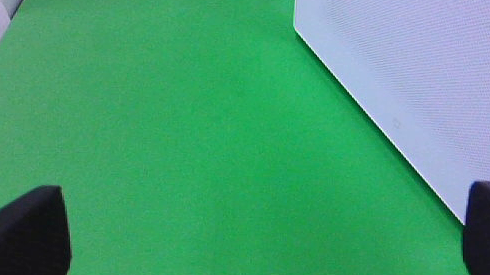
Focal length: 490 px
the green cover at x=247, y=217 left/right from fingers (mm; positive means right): -14
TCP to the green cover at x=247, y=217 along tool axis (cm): 23
